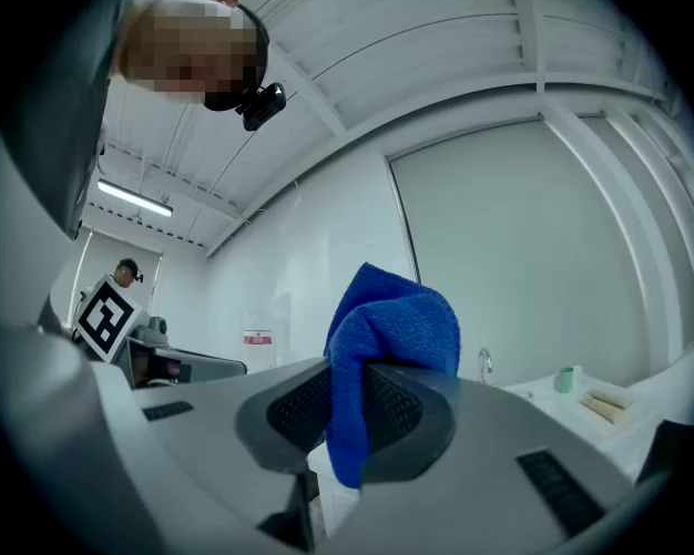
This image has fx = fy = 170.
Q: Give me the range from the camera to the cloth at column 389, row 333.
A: 3.7 in
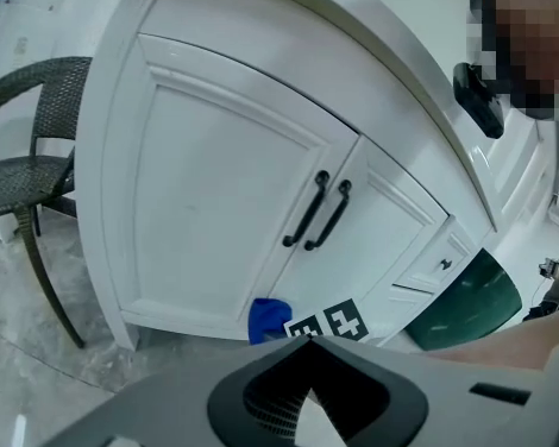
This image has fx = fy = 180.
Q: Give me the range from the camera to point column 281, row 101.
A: 7.4 in
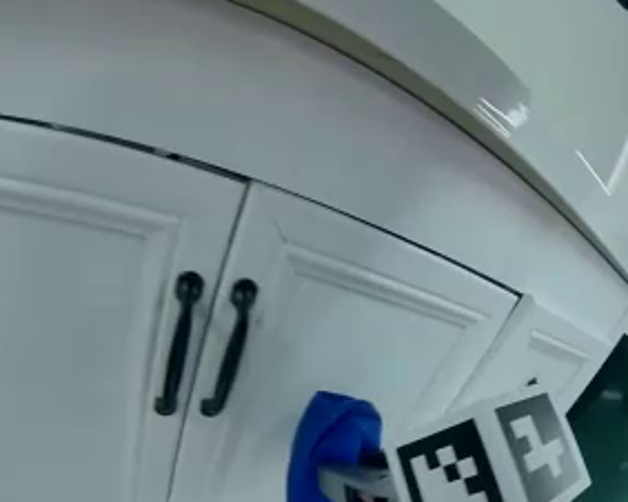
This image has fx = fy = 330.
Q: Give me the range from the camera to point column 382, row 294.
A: 10.6 in
